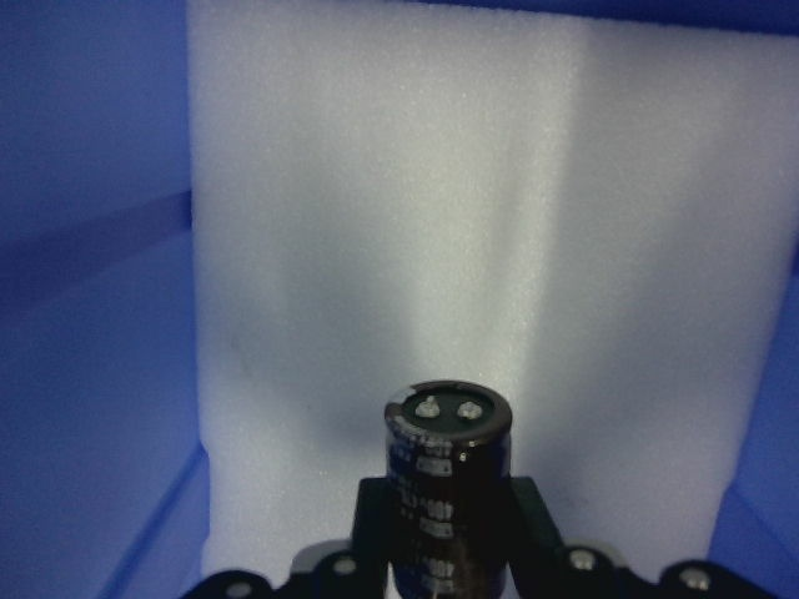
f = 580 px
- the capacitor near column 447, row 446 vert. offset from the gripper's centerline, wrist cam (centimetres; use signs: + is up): 3.1
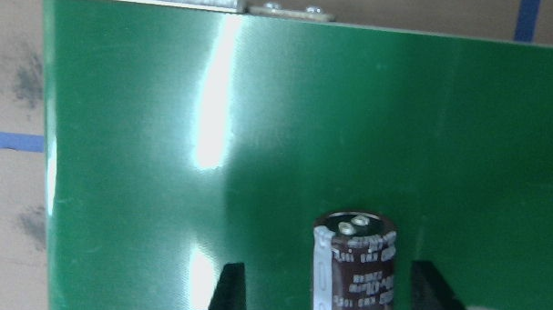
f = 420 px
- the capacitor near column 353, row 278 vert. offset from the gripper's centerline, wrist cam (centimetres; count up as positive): 0.5
